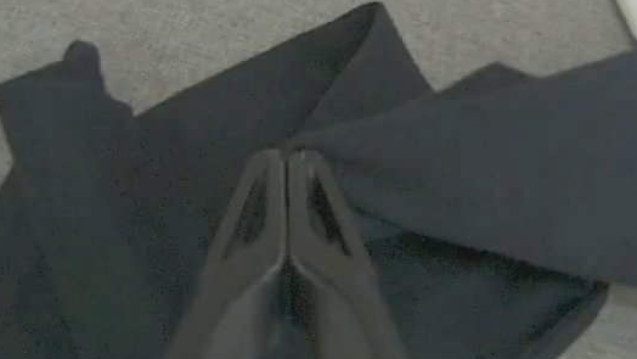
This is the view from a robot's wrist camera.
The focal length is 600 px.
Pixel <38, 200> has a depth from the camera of 0.151 m.
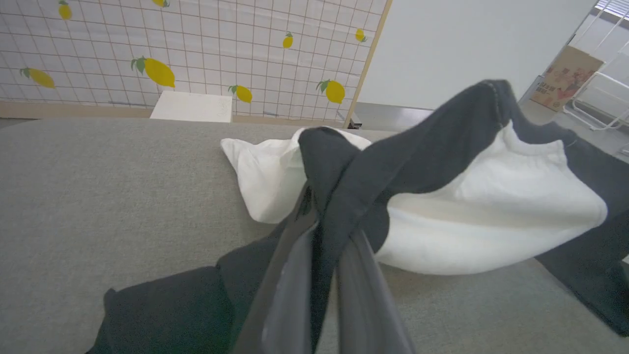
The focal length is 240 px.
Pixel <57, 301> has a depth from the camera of 0.171 m.
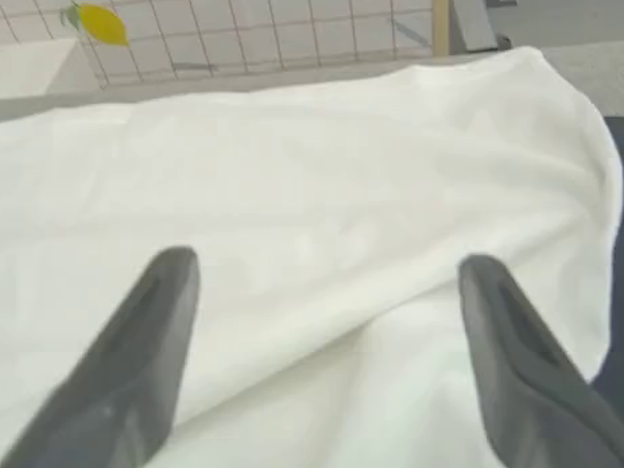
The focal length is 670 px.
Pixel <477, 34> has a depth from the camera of 0.788 m.
